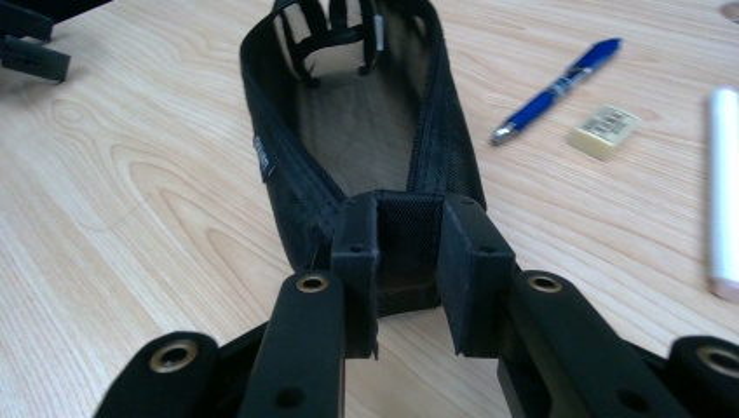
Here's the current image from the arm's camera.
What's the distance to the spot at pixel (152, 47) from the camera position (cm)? approx. 34.6cm
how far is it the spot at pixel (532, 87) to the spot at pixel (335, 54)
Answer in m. approx. 0.139m
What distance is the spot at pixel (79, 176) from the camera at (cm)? approx. 24.2cm
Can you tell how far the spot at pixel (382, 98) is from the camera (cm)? approx. 25.8cm
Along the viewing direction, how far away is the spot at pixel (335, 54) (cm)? approx. 27.2cm
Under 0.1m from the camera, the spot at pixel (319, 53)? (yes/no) no
